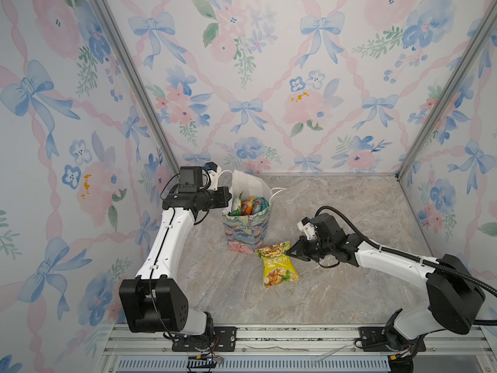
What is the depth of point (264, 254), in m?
0.817
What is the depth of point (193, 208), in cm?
56.9
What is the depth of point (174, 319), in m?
0.429
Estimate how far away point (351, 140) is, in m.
1.115
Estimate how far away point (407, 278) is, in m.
0.512
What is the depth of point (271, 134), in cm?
108.0
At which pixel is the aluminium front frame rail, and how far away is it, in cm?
(260, 347), 74.3 cm
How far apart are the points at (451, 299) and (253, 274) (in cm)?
62.7
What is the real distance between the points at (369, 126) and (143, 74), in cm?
94.6
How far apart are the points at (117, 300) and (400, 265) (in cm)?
56.6
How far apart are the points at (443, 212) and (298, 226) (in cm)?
63.0
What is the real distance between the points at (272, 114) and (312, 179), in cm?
39.4
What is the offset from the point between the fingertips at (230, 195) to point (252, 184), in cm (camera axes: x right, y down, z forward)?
7.4, -4.1, 5.5
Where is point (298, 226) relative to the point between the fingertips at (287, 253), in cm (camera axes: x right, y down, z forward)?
3.8, -9.5, -0.6
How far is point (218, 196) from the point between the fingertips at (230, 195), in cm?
10.4
